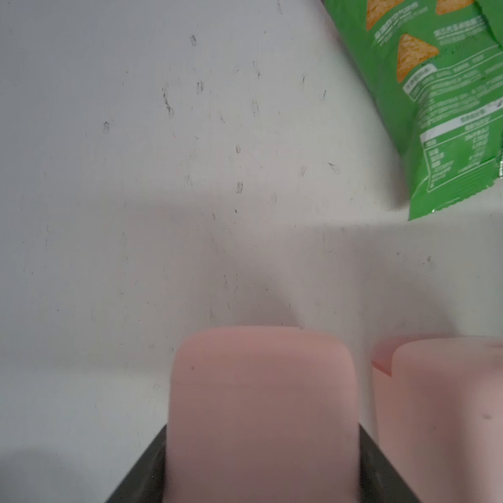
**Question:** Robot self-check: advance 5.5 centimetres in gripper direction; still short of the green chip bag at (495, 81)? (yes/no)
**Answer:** yes

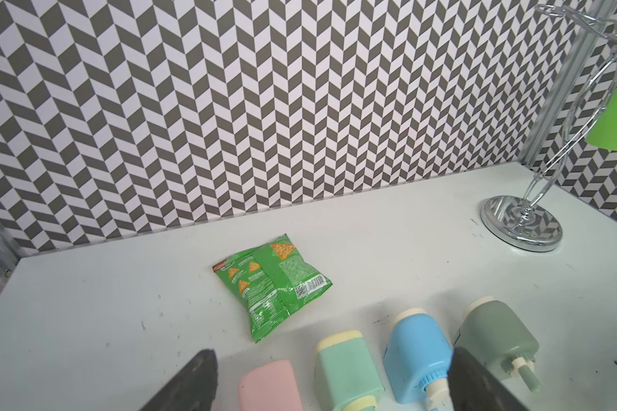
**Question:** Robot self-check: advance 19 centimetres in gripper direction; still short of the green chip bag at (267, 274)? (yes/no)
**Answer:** yes

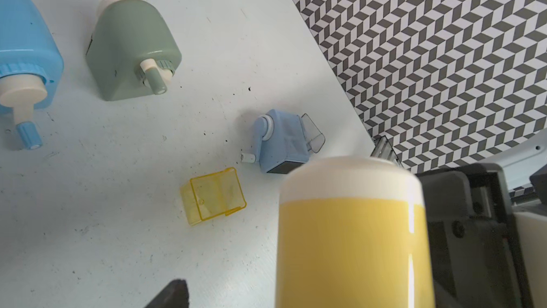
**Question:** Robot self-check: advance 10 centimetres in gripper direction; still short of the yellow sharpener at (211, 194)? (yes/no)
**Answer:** yes

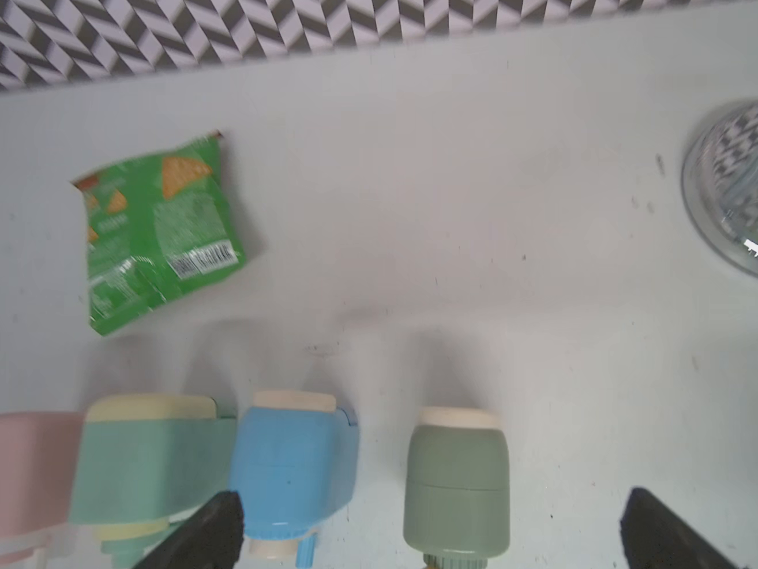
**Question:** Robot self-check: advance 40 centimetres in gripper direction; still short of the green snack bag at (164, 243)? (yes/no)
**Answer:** no

